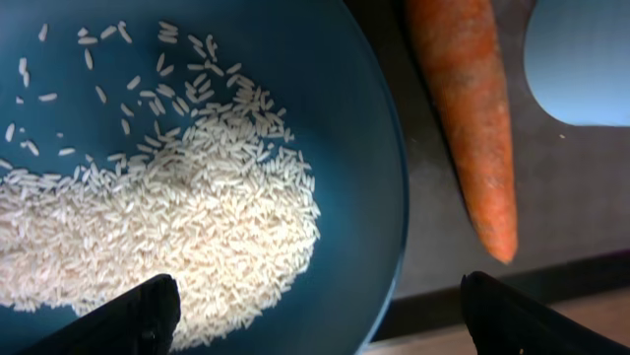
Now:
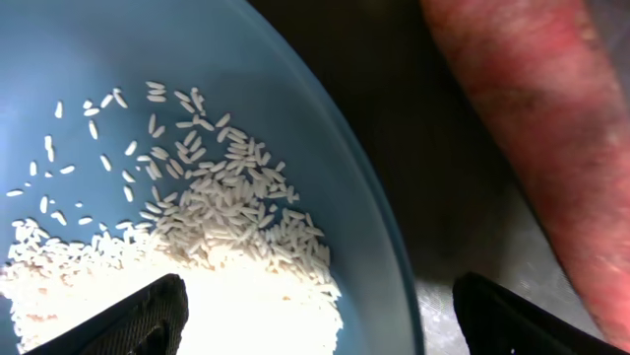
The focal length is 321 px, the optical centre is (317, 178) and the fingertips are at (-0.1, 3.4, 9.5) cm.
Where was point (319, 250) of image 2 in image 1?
[306, 179]
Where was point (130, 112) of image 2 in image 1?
[135, 48]
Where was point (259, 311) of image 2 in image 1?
[252, 229]
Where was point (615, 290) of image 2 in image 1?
[488, 199]
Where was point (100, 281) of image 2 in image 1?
[84, 211]
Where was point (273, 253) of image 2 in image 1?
[268, 182]
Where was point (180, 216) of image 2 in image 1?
[183, 149]
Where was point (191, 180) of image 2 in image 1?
[196, 118]
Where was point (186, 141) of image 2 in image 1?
[195, 82]
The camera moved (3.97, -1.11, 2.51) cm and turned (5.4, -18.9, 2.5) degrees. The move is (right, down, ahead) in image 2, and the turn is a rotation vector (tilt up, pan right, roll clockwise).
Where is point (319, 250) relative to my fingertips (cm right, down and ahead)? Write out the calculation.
Same point in image 1: (306, 179)
Lens distortion: small
Without the rotation = (306, 179) rotated by (-5.4, 18.9, -2.5) degrees = (416, 208)
Shift in x = 416 - 319 = 97 px
Pixels from centre = 416 - 317 = 99 px
Depth = (focal length * move right - pixels from centre * move ahead) / shift = (321 * 3.97 - 99 * 2.51) / 97 = (1274.37 - 248.49) / 97 = 1025.88 / 97 = 10.6 cm
Right of the camera = (x - centre x) * depth / focal length = (319 - 317) * 10.6 / 321 = 0.1 cm
Down from the camera = (y - centre y) * depth / focal length = (250 - 178) * 10.6 / 321 = 2.4 cm
From the fingertips = (right, down, depth) - fingertips = (0.1, 2.4, 10.6) - (-0.1, 3.4, 9.5) = (0.2, -1.0, 1.1) cm
Between the fingers? maybe
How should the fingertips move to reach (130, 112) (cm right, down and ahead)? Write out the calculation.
Same point in image 1: (135, 48)
Lens distortion: small
Without the rotation = (135, 48) rotated by (-5.4, 18.9, -2.5) degrees = (256, 100)
Shift in x = 256 - 130 = 126 px
Pixels from centre = 256 - 317 = -61 px
Depth = (focal length * move right - pixels from centre * move ahead) / shift = (321 * 3.97 - (-61) * 2.51) / 126 = (1274.37 - (-153.11)) / 126 = 1427.48 / 126 = 11.3 cm
Right of the camera = (x - centre x) * depth / focal length = (130 - 317) * 11.3 / 321 = -6.6 cm
Down from the camera = (y - centre y) * depth / focal length = (112 - 178) * 11.3 / 321 = -2.3 cm
From the fingertips = (right, down, depth) - fingertips = (-6.6, -2.3, 11.3) - (-0.1, 3.4, 9.5) = (-6.5, -5.7, 1.8) cm
Between the fingers? no
